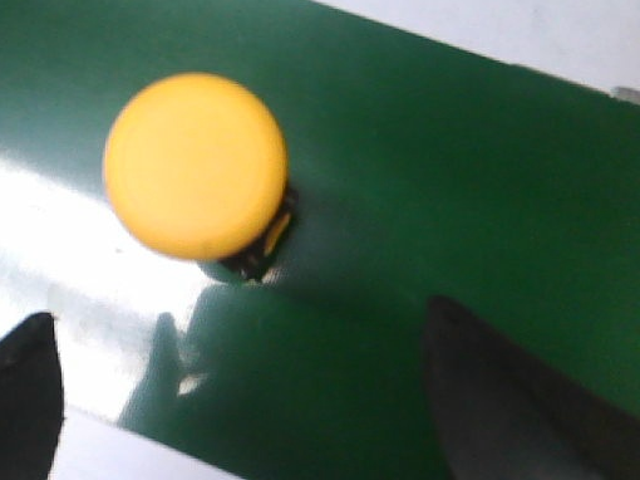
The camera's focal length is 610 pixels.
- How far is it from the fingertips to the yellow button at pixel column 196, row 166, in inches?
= 1.5
